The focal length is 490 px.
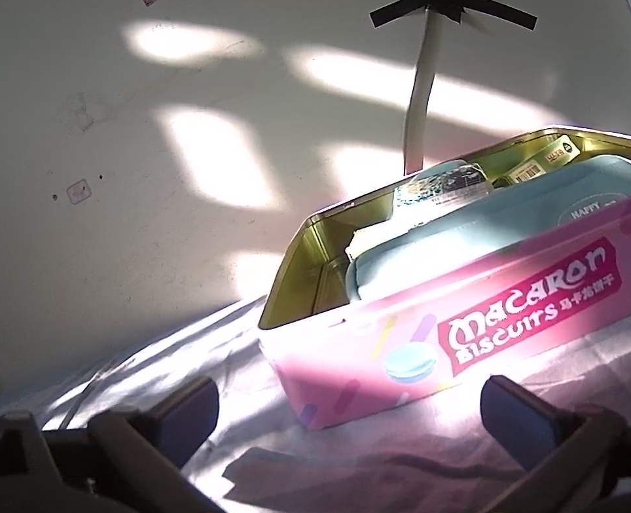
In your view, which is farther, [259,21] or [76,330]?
[76,330]

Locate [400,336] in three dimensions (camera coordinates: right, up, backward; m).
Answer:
(0.046, -0.043, -0.260)

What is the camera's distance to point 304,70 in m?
0.534

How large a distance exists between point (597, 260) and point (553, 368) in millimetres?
66

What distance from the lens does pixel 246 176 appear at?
1.892 ft

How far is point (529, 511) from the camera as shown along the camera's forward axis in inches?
2.30

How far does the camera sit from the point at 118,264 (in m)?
0.616

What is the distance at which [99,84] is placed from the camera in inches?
21.28

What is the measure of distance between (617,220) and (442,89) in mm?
354

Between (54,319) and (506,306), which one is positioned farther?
(54,319)

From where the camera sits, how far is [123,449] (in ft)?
0.261

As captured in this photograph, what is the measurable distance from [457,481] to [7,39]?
70.3cm

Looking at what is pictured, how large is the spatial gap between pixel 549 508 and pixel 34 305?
73.9 cm

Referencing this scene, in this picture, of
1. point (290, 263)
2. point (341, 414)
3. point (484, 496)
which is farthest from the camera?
point (290, 263)

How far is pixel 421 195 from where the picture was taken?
38.6cm

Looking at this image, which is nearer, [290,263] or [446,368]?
[446,368]

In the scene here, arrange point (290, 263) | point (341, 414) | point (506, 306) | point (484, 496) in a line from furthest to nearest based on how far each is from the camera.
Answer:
point (290, 263) → point (341, 414) → point (506, 306) → point (484, 496)

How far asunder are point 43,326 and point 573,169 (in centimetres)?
70.6

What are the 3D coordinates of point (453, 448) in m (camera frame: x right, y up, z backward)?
(0.068, -0.097, -0.226)

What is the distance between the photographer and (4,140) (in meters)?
0.563

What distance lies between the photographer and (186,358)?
49.8 cm

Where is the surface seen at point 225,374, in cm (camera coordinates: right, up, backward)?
(-8.1, -10.4, -41.9)

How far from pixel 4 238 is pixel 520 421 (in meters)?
0.714
